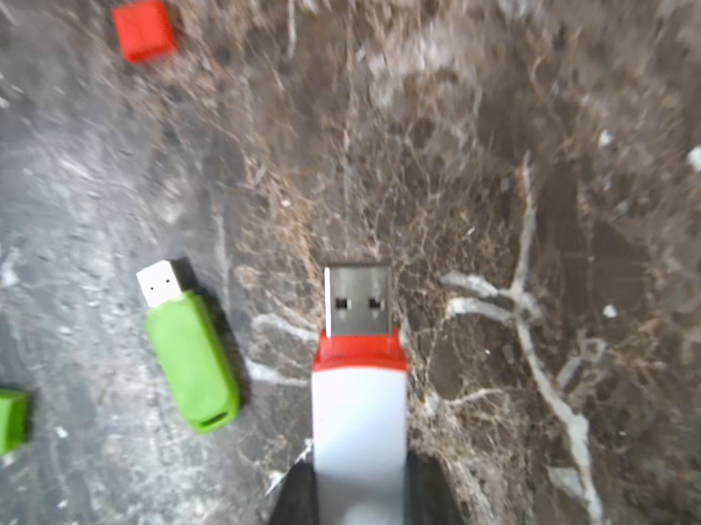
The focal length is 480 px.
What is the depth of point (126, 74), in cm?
17.3
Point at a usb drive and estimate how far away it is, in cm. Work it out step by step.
Pixel: (178, 324)
Edges: (155, 264), (218, 427)
Size in pixels = sqrt((218 - 155)^2 + (427 - 264)^2) = 175 px
Physical size ≈ 5.7 cm
Depth = focal length * physical size / size in pixels = 480 * 5.7 / 175 = 15.6 cm
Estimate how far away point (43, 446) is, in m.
0.173
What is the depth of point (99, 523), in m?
0.171
